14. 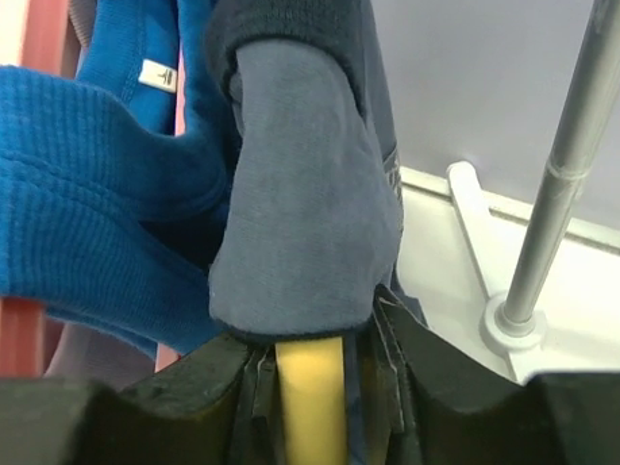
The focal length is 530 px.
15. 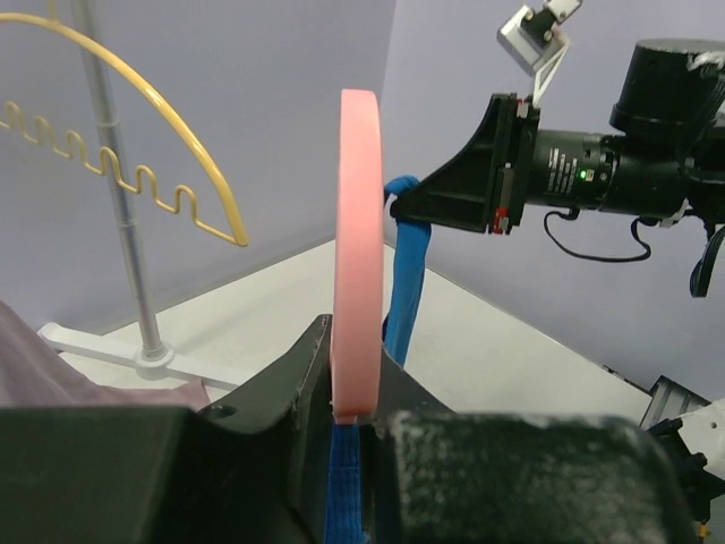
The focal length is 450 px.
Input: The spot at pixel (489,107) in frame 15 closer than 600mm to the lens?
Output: yep
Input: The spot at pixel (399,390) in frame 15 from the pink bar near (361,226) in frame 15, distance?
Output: About 33mm, straight-line.
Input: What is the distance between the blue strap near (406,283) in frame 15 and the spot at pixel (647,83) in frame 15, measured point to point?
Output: The distance is about 210mm.
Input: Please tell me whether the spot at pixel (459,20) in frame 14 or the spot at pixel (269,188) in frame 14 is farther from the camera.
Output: It would be the spot at pixel (459,20) in frame 14.
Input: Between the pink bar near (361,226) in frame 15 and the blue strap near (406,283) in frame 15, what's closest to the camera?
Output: I'd say the pink bar.
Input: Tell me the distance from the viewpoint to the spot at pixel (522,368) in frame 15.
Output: That's 790mm.
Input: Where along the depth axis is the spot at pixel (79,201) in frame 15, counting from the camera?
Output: Around 636mm.
